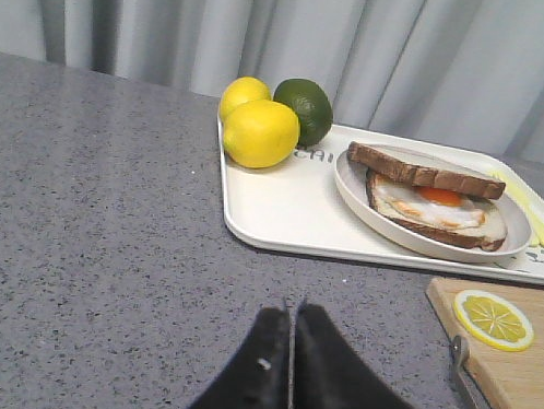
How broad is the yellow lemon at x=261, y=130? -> Around 74 mm, I'd say.
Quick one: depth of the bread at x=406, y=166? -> That's 467 mm.
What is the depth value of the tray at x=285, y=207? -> I'd say 486 mm.
